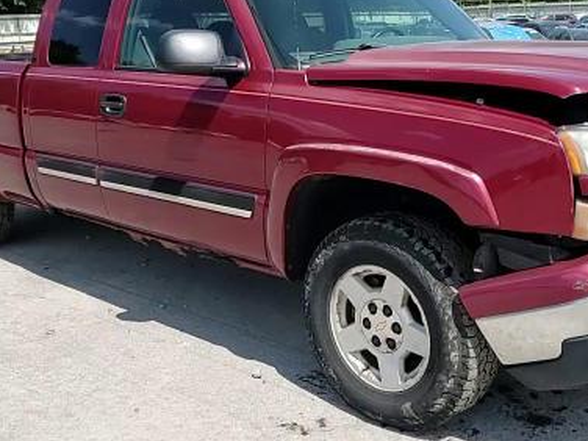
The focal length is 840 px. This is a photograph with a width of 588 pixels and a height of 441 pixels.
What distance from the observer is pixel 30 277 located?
5.70 meters

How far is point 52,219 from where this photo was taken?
726cm

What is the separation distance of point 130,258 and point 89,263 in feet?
0.92

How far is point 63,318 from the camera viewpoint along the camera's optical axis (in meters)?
4.93

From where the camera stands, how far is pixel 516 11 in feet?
190

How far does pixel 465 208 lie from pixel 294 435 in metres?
1.23

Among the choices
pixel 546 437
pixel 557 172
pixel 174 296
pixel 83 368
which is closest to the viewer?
pixel 557 172

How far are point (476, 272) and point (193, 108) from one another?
1.63m

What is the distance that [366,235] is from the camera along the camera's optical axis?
3359 millimetres

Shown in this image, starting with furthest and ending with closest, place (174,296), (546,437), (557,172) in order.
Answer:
(174,296), (546,437), (557,172)

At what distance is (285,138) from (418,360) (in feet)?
3.53

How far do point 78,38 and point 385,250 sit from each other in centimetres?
254

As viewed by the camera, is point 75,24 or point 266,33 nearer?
point 266,33

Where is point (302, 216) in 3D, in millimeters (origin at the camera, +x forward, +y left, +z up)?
(3692, -38, 18)

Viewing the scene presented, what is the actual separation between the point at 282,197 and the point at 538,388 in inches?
51.6

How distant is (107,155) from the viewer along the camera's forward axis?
458 cm

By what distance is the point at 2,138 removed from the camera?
550 cm

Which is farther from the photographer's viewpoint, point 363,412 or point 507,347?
point 363,412

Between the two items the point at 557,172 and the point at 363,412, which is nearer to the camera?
the point at 557,172

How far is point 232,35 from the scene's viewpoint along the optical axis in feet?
12.8

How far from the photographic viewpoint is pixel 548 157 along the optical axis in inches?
108

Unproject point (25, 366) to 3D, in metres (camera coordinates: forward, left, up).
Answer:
(4.28, 1.34, -0.73)

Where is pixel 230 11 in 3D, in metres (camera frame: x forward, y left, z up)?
(3.90, 0.30, 0.97)
